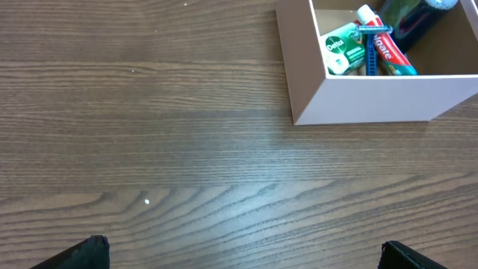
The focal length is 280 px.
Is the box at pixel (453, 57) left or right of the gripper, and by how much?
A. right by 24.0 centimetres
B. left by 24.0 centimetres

A. right by 24.0 centimetres

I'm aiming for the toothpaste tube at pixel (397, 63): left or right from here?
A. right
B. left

A. right

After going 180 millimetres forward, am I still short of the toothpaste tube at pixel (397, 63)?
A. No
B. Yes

B. Yes

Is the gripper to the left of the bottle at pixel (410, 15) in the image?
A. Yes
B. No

A. Yes

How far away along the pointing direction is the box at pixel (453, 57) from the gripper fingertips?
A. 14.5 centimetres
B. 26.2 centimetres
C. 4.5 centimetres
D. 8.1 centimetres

B. 26.2 centimetres

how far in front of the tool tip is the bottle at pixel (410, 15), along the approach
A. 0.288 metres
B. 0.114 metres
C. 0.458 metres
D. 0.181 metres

A. 0.288 metres

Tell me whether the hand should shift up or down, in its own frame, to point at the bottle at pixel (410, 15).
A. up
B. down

A. up

